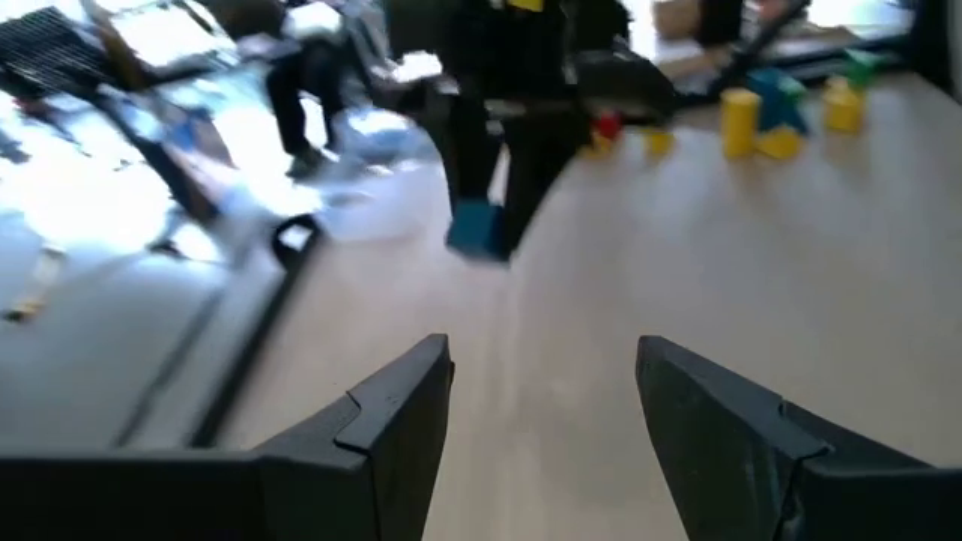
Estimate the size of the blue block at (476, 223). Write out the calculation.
True span ≈ 3.4 cm
Opposite edges: (476, 200), (476, 259)
Span in pixels = 259 - 200 = 59 px
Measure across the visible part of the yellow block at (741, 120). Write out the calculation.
True span ≈ 6.9 cm
Opposite edges: (741, 89), (741, 157)
Span in pixels = 157 - 89 = 68 px
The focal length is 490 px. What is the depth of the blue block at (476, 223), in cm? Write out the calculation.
Depth = focal length * true span / span in pixels = 490 * 3.4 / 59 = 28.2 cm
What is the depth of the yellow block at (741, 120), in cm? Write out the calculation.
Depth = focal length * true span / span in pixels = 490 * 6.9 / 68 = 49.7 cm
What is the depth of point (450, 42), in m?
0.23
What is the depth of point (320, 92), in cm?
202.9
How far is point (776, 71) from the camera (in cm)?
52.4
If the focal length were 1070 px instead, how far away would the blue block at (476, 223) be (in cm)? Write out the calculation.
Depth = focal length * true span / span in pixels = 1070 * 3.4 / 59 = 61.7 cm
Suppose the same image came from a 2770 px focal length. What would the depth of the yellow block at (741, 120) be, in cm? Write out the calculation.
Depth = focal length * true span / span in pixels = 2770 * 6.9 / 68 = 281.1 cm
